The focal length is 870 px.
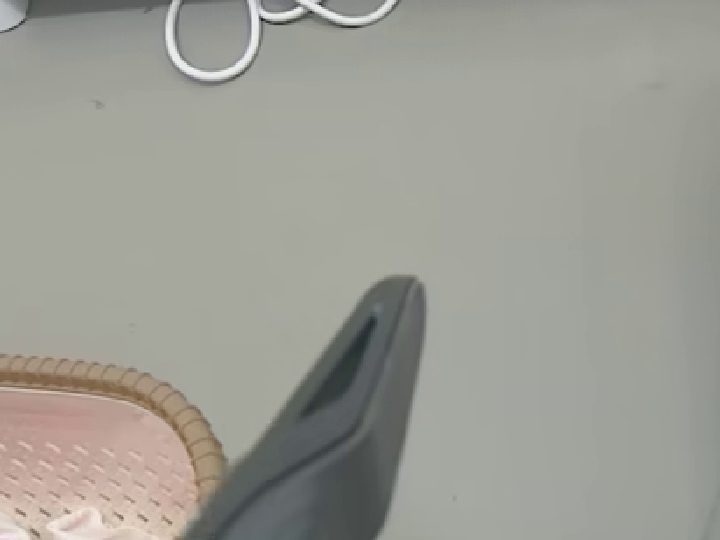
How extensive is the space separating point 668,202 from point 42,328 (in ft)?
1.31

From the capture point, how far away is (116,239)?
0.63 meters

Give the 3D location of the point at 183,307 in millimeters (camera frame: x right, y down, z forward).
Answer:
(-106, 23, 579)

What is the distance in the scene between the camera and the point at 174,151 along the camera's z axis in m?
0.67

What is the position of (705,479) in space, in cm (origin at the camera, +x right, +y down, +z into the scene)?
(17.4, 10.9, 41.4)

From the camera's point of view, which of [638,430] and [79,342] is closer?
[638,430]

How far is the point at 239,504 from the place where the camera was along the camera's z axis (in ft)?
0.26

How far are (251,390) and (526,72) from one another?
0.998ft

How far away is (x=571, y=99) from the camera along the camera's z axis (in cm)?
60.8

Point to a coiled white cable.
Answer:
[277,9]

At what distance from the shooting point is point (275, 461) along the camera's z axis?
8.4cm

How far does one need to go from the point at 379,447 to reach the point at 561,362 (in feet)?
1.34

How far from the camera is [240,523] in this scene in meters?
0.08

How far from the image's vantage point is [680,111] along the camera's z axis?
22.62 inches

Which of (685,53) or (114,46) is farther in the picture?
(114,46)

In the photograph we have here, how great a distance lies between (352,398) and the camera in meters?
0.09

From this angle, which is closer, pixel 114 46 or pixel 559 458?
pixel 559 458

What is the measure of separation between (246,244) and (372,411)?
516mm
